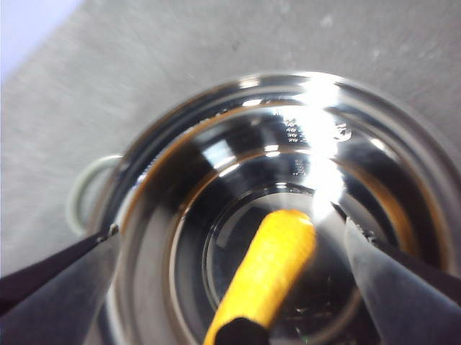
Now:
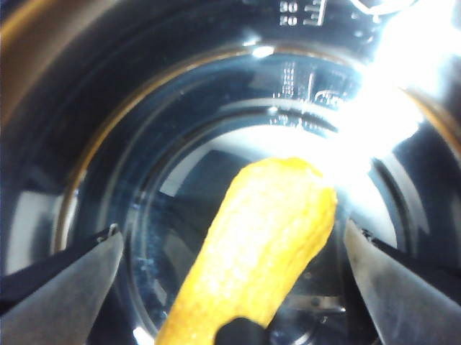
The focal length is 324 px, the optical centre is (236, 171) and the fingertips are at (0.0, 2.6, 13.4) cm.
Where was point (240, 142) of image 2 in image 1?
[266, 202]
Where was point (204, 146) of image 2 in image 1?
[248, 204]
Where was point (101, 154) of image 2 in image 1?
[197, 201]
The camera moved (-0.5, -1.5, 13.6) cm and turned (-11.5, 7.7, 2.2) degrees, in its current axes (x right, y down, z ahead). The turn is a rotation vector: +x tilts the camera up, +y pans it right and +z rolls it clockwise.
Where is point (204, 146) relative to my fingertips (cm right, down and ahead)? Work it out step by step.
Same point in image 1: (248, 204)
Lens distortion: small
With the camera's turn undone = (248, 204) rotated by (11.5, -7.7, -2.2) degrees = (204, 139)
Parallax in y = 139 - 146 = -7 px, too small to triangulate
Estimated depth ≈ 16.3 cm
Right of the camera = (x - centre x) · depth / focal length = (204 - 236) · 16.3 / 324 = -1.6 cm
Down from the camera = (y - centre y) · depth / focal length = (146 - 171) · 16.3 / 324 = -1.3 cm
From the fingertips = (right, down, depth) - fingertips = (-1.6, -1.3, 16.3) - (0.0, 2.6, 13.4) = (-1.6, -3.9, 2.9) cm
Would closing now pinch that exact spot? no
